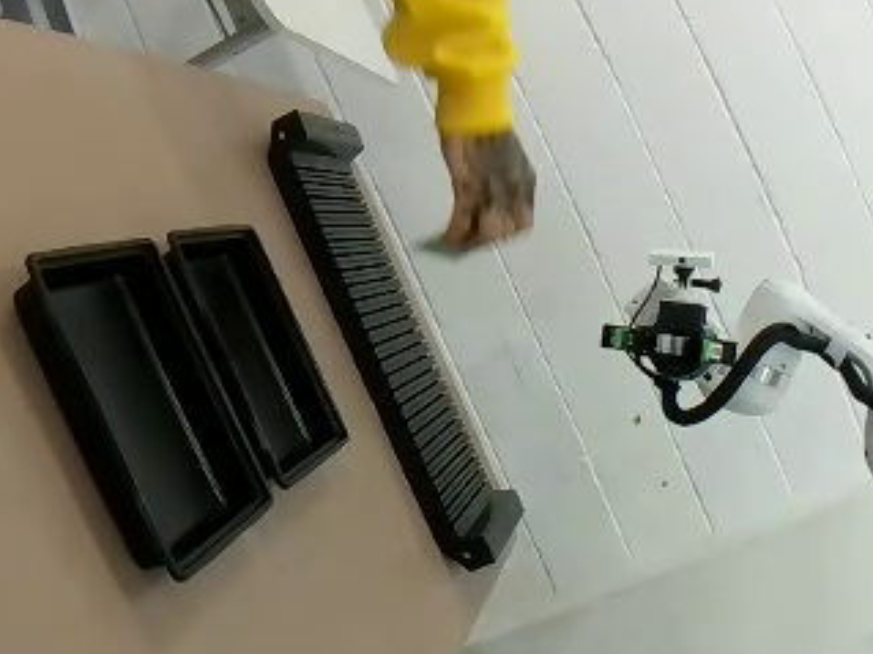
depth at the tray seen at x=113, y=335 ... 57 centimetres
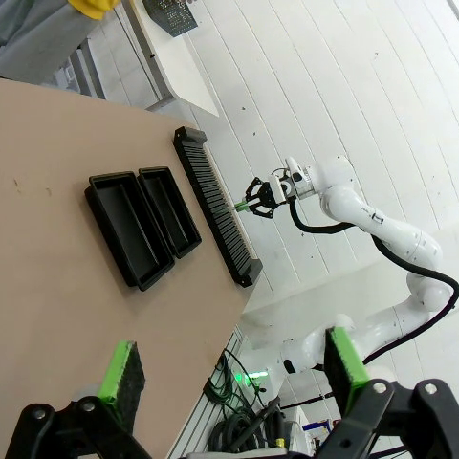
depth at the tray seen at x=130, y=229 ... 57 centimetres
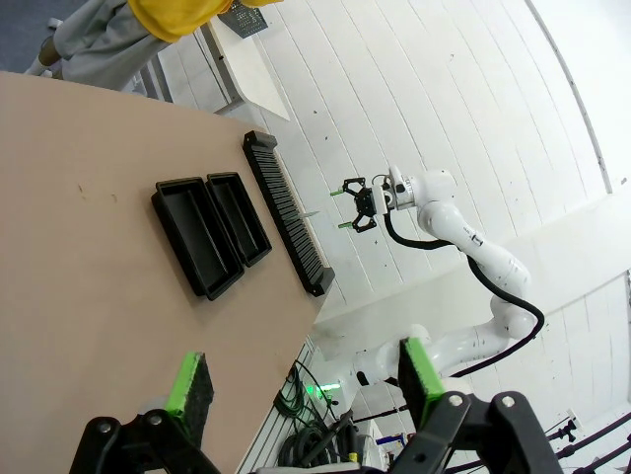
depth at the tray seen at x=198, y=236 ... 57 centimetres
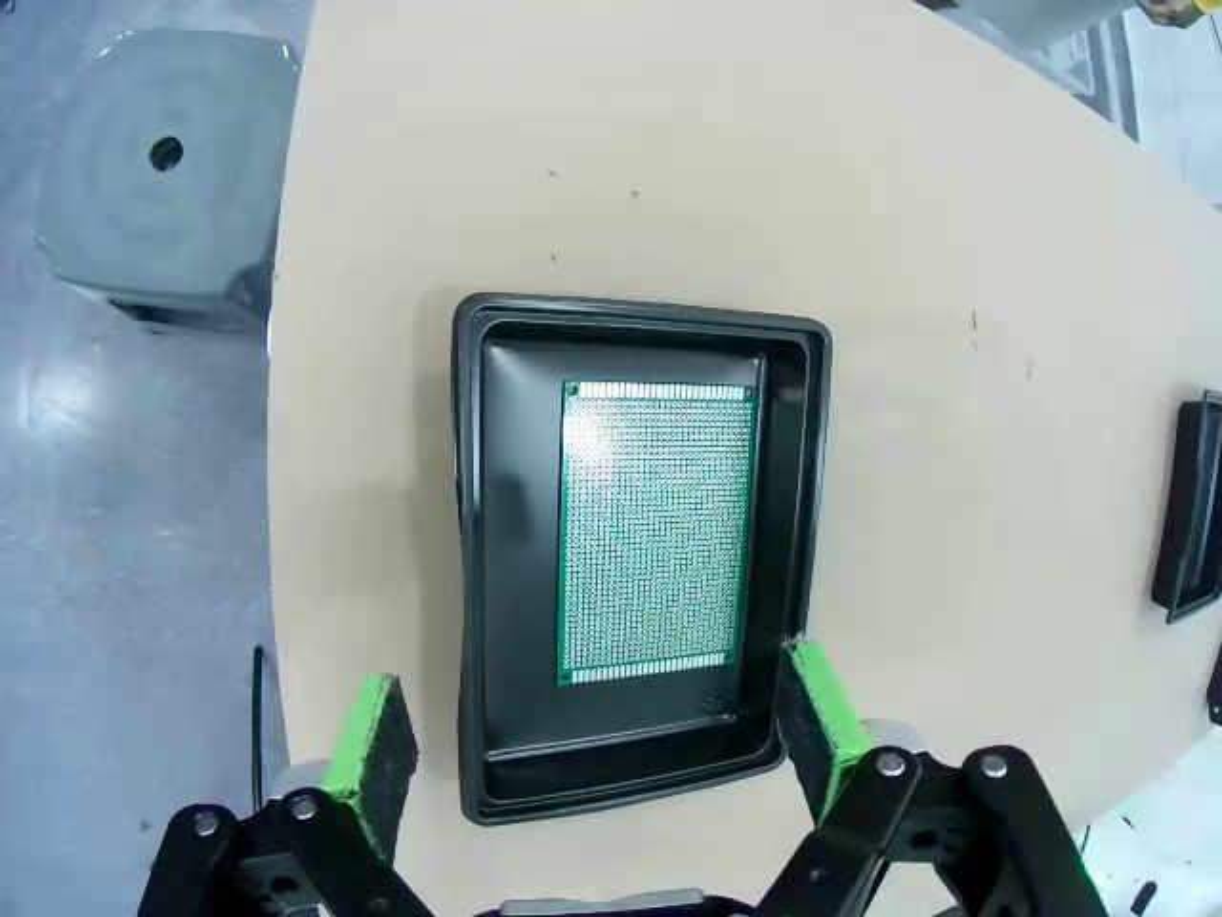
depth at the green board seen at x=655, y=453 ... 26 centimetres
